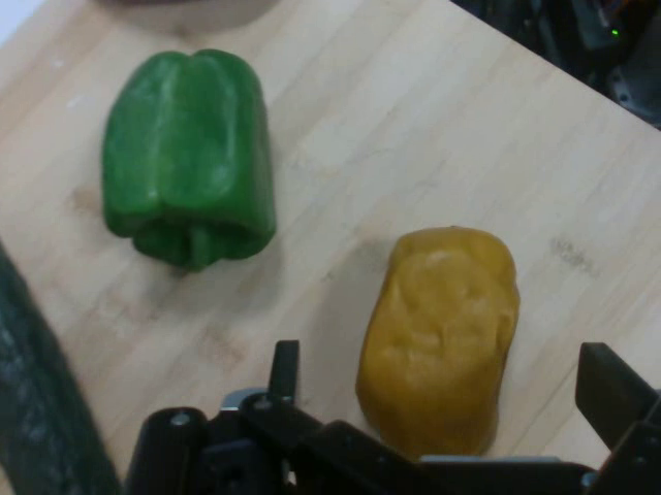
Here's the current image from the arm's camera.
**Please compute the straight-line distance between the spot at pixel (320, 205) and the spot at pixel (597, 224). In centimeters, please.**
12.4 cm

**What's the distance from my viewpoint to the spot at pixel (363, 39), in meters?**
0.311 m

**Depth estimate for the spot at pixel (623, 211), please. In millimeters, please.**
278 mm

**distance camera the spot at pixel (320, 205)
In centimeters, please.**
29.2 cm

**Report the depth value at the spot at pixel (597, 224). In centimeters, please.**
27.8 cm

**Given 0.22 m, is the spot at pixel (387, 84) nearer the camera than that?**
no

